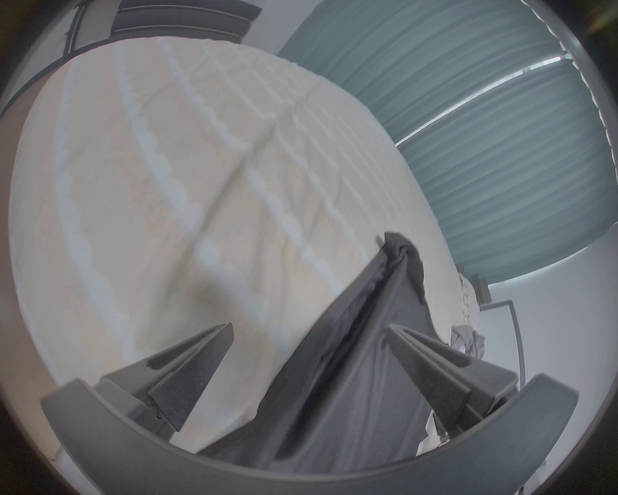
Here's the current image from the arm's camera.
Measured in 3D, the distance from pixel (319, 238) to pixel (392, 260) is 14.3 centimeters.
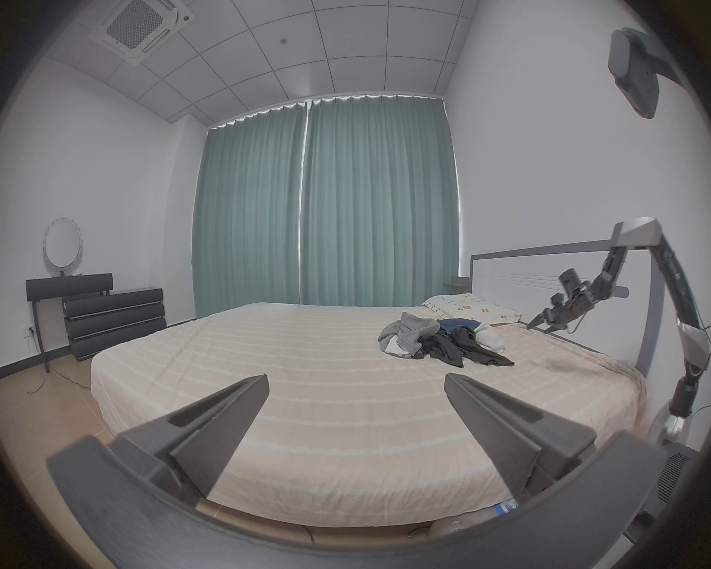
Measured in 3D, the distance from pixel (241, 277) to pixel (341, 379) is 208.4 centimeters.
